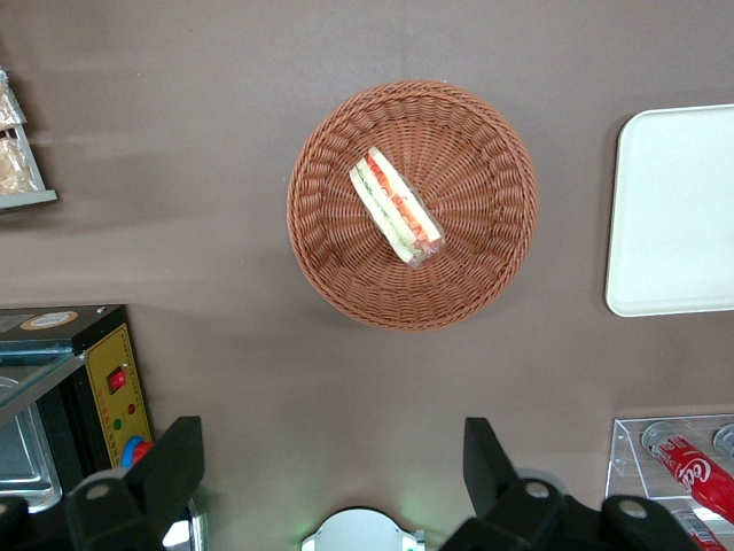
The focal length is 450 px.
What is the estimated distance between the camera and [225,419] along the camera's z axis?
66.9 cm

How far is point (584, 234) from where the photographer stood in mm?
582

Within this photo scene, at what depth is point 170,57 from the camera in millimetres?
524

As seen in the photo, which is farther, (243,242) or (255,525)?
(255,525)

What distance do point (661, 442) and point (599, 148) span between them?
43.0cm

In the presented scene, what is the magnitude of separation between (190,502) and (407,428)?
14.25 inches

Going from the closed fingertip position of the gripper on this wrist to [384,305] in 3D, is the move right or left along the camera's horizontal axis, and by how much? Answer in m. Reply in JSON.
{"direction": "right", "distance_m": 0.031}

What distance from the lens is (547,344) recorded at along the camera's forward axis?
0.628 meters

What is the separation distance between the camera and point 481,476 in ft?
0.406

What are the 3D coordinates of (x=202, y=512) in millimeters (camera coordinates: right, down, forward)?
(-273, 376, 720)

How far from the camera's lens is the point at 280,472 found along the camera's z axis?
69.7 centimetres

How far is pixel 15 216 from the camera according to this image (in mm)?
581

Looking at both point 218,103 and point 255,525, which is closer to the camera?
point 218,103

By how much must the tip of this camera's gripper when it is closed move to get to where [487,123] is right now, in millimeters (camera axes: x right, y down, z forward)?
(141, -226, 323)

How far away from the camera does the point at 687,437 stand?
2.168 feet

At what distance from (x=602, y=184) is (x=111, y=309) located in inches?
25.88

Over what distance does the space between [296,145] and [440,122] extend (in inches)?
7.02

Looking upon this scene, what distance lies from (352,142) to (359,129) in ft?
0.065

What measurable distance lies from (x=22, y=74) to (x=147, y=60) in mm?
152

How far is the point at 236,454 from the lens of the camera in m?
0.687

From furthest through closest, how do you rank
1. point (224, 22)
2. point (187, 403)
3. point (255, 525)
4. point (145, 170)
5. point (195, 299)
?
point (255, 525) > point (187, 403) > point (195, 299) > point (145, 170) > point (224, 22)

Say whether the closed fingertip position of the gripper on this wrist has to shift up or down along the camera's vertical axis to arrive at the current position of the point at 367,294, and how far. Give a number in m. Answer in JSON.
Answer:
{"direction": "up", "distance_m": 0.036}

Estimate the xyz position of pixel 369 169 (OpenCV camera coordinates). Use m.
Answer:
(0.000, -0.129, 0.511)

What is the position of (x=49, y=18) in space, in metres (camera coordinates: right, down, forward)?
(-0.370, -0.303, 0.514)

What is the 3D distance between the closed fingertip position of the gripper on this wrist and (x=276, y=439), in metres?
0.563

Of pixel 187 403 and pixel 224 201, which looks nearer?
pixel 224 201

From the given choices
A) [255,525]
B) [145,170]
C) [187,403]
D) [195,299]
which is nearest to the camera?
[145,170]
